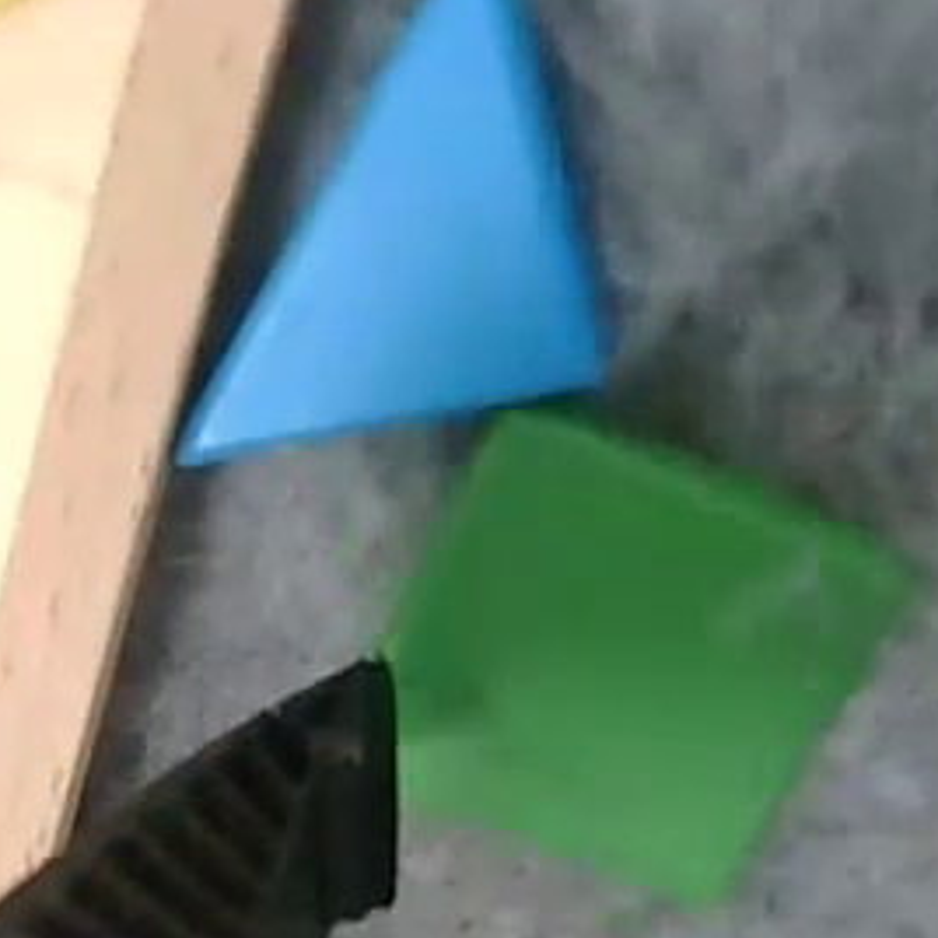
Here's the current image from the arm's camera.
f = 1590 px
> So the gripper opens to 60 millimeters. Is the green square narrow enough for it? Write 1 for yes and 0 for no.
1
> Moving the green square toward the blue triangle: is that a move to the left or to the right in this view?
left
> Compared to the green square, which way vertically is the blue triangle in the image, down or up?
up
